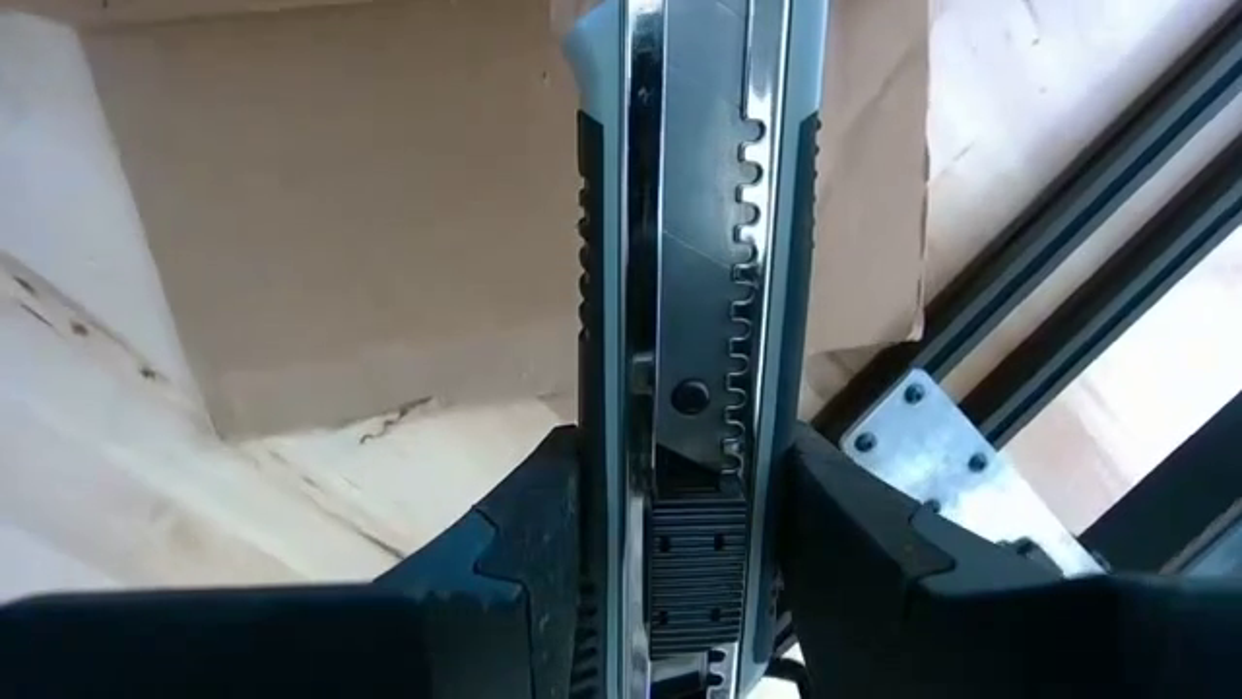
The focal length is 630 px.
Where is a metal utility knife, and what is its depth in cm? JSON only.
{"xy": [695, 68], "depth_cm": 7.8}
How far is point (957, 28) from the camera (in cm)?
25.5
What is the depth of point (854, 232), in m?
0.27
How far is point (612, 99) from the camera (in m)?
0.08
